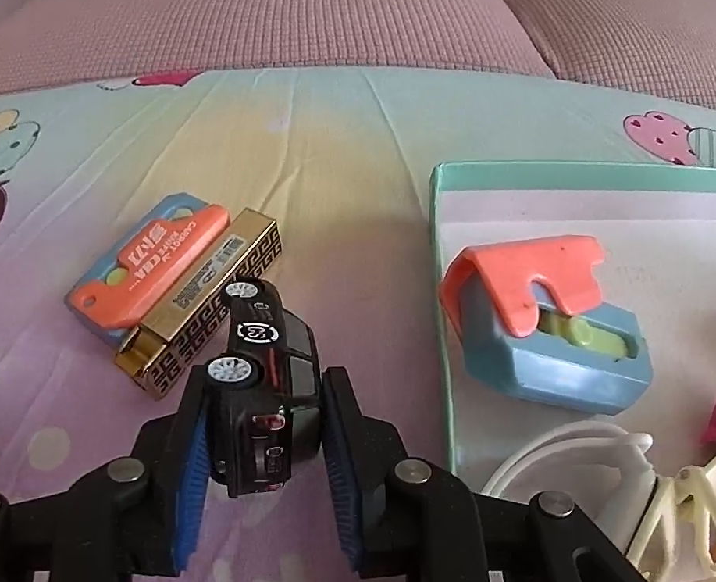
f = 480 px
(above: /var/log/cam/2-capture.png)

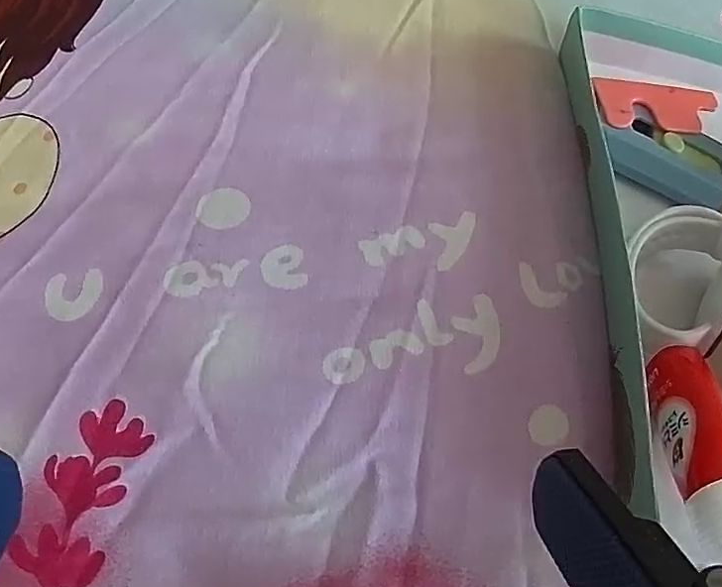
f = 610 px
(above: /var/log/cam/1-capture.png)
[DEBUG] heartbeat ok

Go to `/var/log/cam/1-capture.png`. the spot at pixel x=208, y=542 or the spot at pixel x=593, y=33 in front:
The spot at pixel x=208, y=542
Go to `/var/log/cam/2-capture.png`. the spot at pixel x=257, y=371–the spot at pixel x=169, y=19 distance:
15.8 inches
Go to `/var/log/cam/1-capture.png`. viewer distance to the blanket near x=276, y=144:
9.0 inches
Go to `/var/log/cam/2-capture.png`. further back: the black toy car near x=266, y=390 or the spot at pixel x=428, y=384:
The spot at pixel x=428, y=384
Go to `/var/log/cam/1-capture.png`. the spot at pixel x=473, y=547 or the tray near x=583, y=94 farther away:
The tray near x=583, y=94
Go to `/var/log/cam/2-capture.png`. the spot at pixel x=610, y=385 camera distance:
5.1 inches
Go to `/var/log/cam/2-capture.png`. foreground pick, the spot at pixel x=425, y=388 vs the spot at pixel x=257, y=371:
The spot at pixel x=257, y=371
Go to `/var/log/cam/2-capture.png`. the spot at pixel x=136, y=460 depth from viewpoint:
3.0 inches
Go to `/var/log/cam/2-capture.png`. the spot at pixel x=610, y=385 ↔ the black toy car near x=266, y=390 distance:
4.0 inches
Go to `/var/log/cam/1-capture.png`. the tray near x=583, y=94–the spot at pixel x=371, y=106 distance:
3.5 inches
